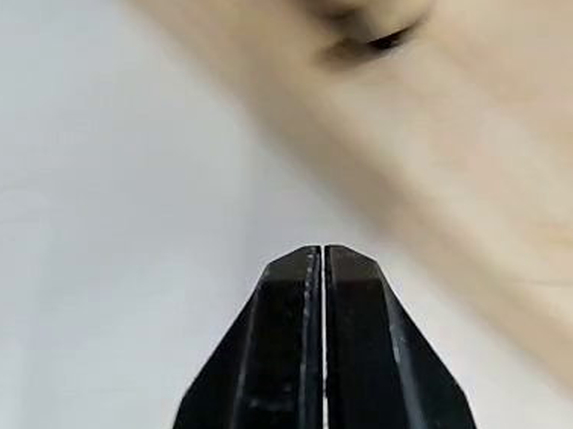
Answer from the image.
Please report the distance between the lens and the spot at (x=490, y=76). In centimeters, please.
~11.9 centimeters
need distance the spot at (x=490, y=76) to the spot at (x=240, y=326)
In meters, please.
~0.094 meters
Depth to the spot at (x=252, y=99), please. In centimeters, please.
~13.1 centimeters
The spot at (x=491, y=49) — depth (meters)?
~0.121 meters
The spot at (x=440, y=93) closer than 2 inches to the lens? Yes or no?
No
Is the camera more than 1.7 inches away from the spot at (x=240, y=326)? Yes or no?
Yes
